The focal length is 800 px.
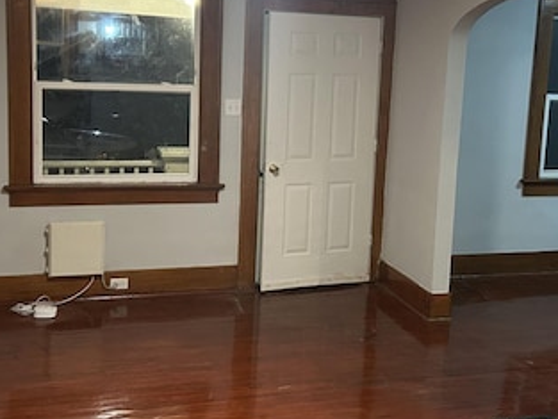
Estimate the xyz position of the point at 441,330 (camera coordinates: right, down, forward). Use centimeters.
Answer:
(99, 74, 487)

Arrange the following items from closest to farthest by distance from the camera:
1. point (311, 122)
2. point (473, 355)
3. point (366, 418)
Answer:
point (366, 418) → point (473, 355) → point (311, 122)

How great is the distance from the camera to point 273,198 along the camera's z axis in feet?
17.6

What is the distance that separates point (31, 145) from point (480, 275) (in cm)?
329

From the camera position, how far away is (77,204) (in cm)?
511

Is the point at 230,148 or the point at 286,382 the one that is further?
the point at 230,148

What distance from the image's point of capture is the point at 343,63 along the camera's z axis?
5.30 meters

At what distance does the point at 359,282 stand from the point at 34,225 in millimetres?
2204

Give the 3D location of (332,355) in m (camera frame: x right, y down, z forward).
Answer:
(0.30, 0.80, 4.45)

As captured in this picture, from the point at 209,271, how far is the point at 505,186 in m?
2.25

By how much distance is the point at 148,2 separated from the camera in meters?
5.00

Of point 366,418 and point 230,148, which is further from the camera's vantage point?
point 230,148

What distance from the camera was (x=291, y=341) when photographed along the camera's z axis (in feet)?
15.2

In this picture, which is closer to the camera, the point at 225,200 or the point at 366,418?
the point at 366,418

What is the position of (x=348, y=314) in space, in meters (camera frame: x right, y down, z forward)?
(0.45, 0.66, 5.11)

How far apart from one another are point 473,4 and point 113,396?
2.83 metres

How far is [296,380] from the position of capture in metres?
4.12

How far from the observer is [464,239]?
5868 mm

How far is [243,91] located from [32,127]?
1.31 metres

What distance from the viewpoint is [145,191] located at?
5187 millimetres

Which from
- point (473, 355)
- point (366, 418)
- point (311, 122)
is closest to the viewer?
point (366, 418)

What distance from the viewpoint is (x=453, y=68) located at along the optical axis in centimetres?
474

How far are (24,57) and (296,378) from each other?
98.1 inches
